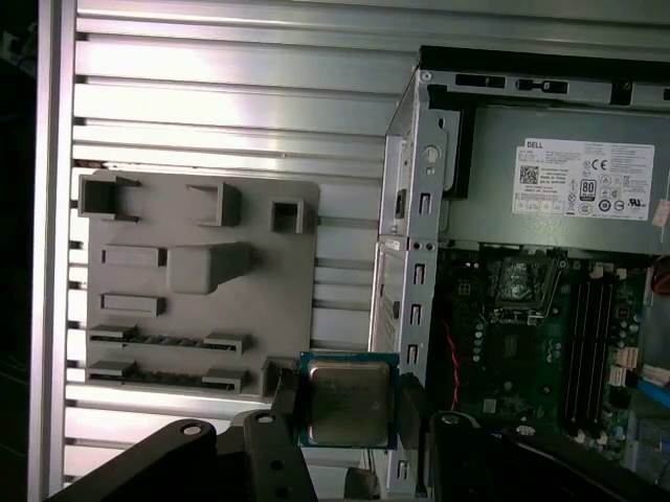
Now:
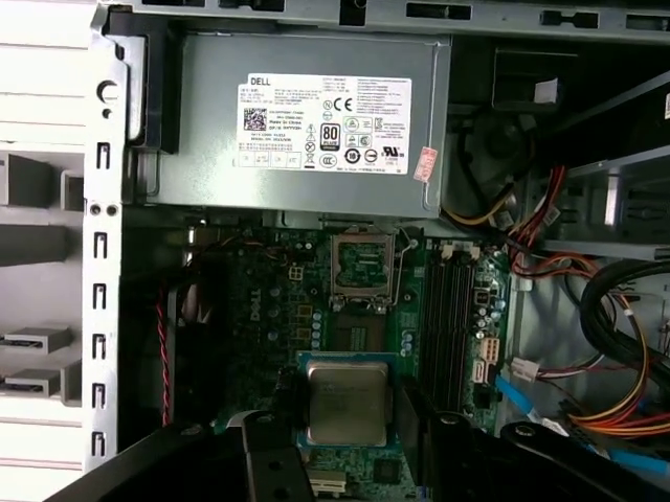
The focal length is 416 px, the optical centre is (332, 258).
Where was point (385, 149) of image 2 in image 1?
[631, 200]
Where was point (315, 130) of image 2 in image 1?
[576, 184]
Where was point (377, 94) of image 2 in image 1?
[627, 157]
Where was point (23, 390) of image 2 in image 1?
[218, 388]
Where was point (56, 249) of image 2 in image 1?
[245, 264]
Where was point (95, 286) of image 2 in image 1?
[413, 306]
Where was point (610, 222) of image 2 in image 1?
out of view
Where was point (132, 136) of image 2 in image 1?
[447, 188]
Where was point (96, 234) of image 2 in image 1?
[416, 265]
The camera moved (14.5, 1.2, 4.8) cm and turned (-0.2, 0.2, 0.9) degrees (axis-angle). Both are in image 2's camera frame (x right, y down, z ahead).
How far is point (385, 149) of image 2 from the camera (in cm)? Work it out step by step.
Same point in image 1: (631, 200)
Lens distortion: small
Without the rotation = (631, 200) rotated by (0.2, -0.2, -0.9) degrees = (628, 194)
Shift in x = 628 - 385 = 243 px
Pixels from centre = 628 - 332 = 296 px
Depth = (focal length × move right - pixels from centre × move ahead) / shift = (416 × 14.5 - 296 × 4.8) / 243 = (6032 - 1420.8) / 243 = 4611.2 / 243 = 19.0 cm
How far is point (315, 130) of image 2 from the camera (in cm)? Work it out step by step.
Same point in image 1: (576, 184)
Lens distortion: small
Without the rotation = (576, 184) rotated by (0.2, -0.2, -0.9) degrees = (573, 179)
Shift in x = 573 - 315 = 258 px
Pixels from centre = 573 - 332 = 241 px
Depth = (focal length × move right - pixels from centre × move ahead) / shift = (416 × 14.5 - 241 × 4.8) / 258 = (6032 - 1156.8) / 258 = 4875.2 / 258 = 18.9 cm
